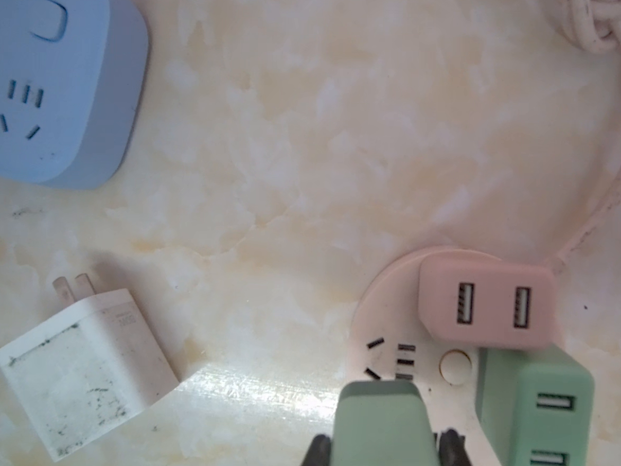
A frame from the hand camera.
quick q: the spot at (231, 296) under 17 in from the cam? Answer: yes
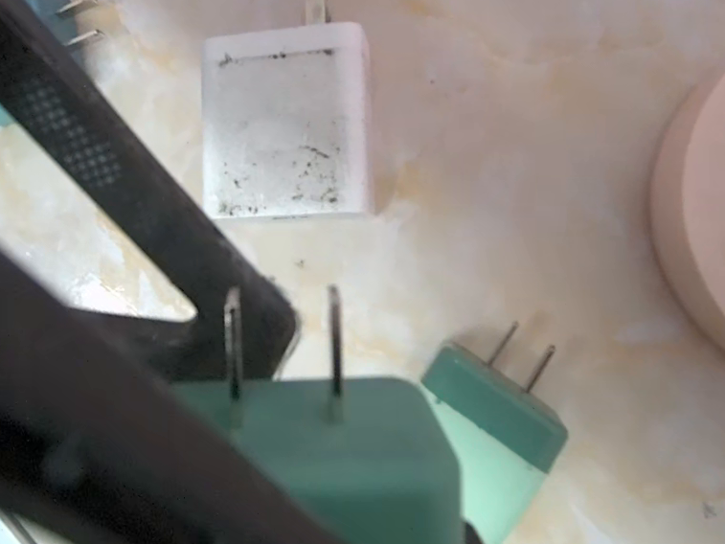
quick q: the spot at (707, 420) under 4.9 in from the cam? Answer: no
